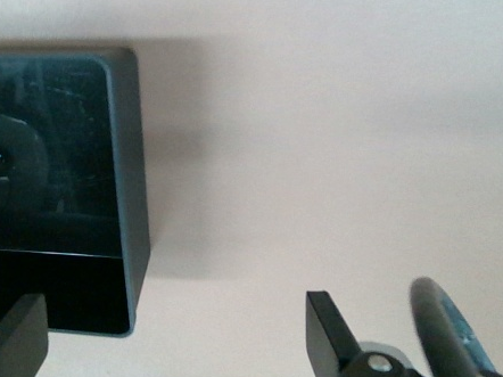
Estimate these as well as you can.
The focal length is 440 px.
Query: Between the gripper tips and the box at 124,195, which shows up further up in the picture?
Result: The box at 124,195.
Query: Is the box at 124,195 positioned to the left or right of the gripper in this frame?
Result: Left.
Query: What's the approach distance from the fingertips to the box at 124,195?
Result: About 166 millimetres.
